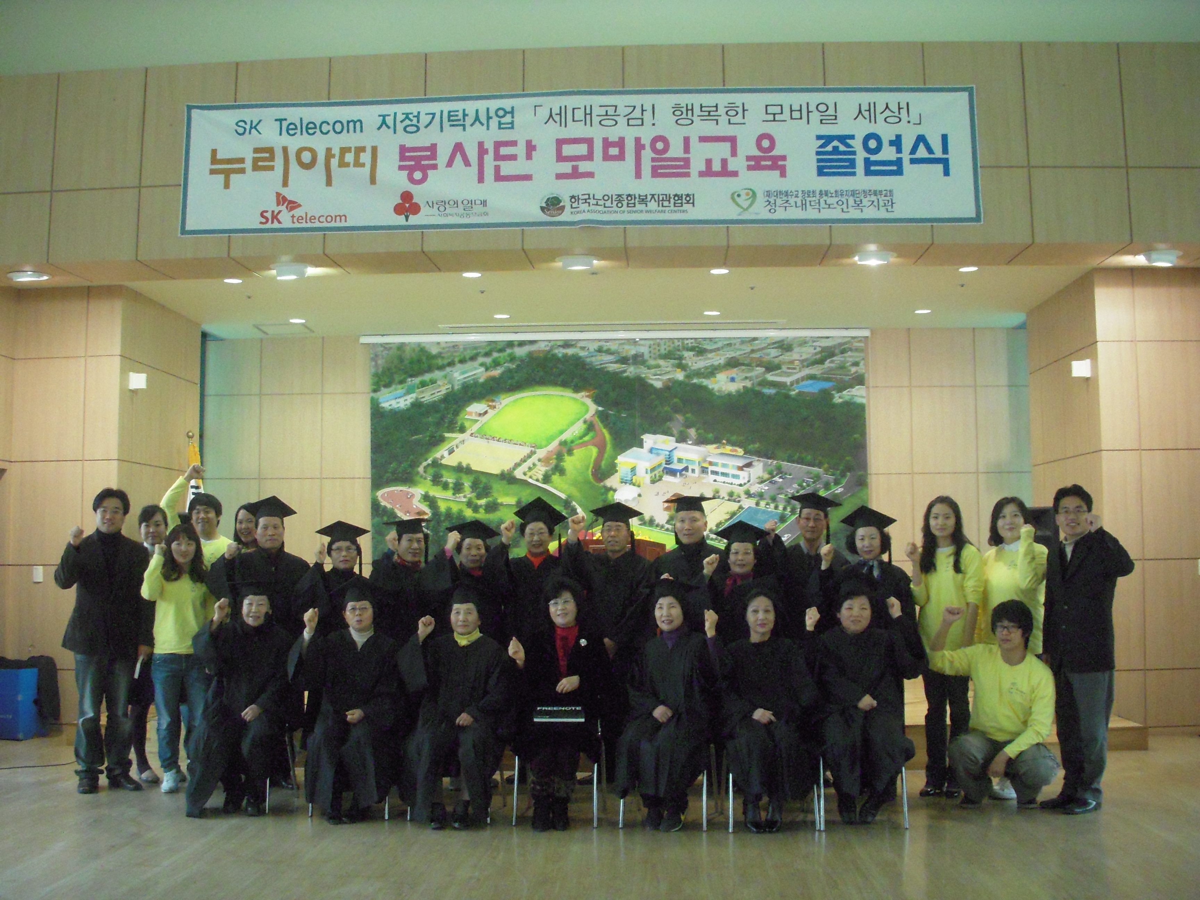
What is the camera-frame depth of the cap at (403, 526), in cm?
782.1
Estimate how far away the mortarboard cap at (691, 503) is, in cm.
758.1
